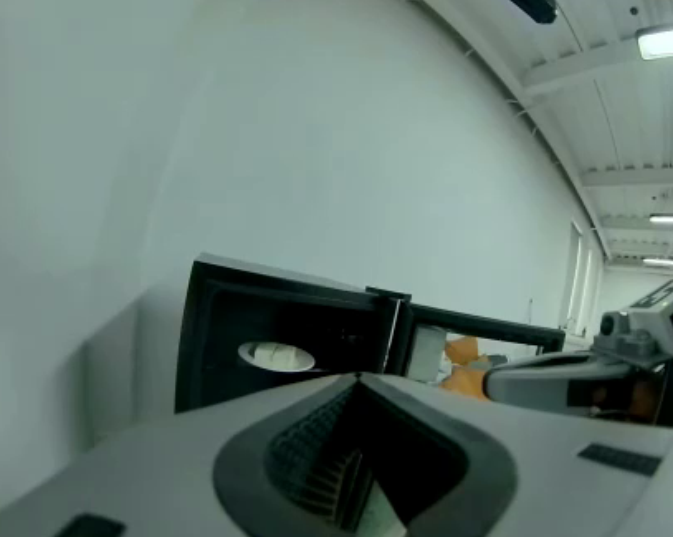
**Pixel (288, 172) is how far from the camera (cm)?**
86.6

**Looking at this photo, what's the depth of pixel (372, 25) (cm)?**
93.7

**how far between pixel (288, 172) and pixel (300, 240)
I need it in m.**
0.252

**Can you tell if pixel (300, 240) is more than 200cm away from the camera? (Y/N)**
N.

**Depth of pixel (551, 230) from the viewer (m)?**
2.011

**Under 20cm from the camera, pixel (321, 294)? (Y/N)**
N.

